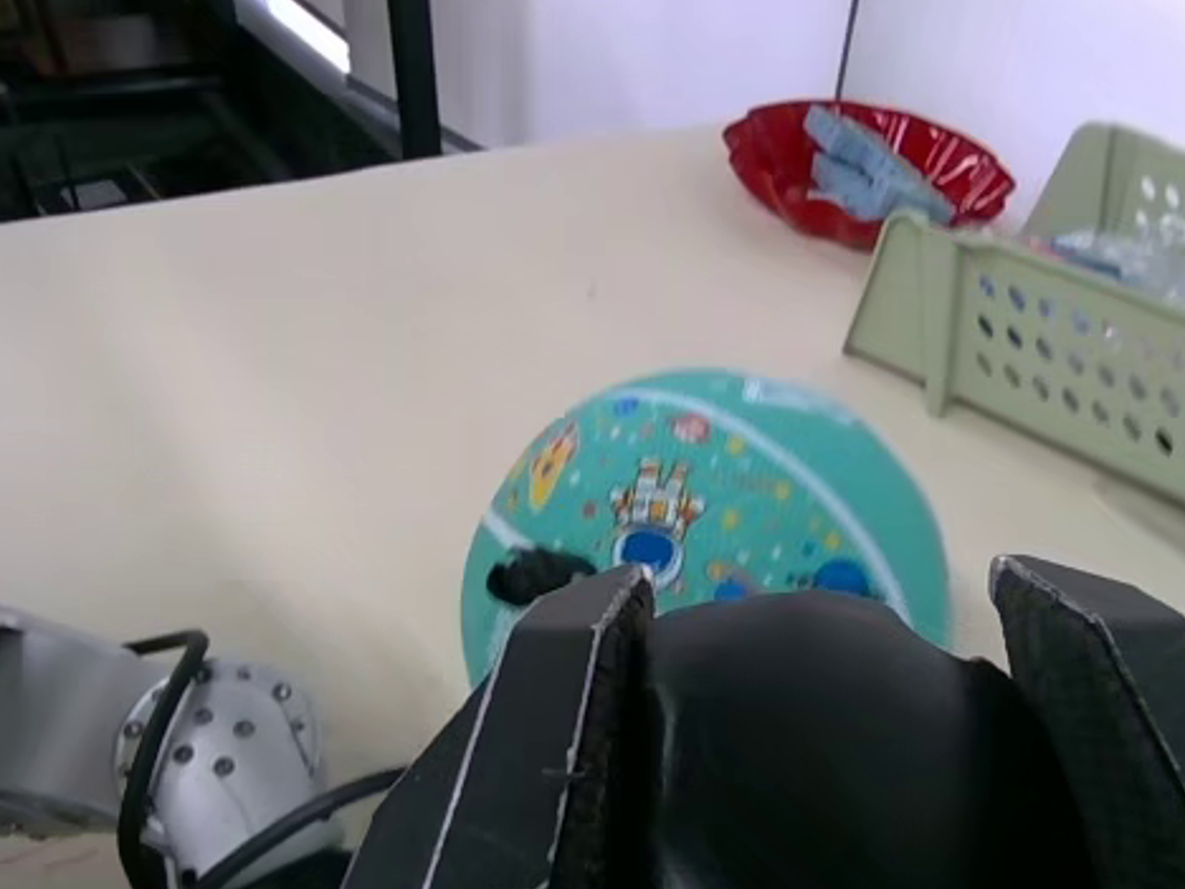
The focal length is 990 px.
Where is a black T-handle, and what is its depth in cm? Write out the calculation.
Location: (806, 826)
Edges: (626, 870), (1090, 870)
Size in the image = 1090 - 626 = 464 px
Real size: about 3.4 cm
Depth = focal length * real size / size in the image = 990 * 3.4 / 464 = 7.3 cm
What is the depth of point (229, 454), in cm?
50.4
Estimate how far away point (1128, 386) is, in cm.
51.7
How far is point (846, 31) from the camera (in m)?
0.997
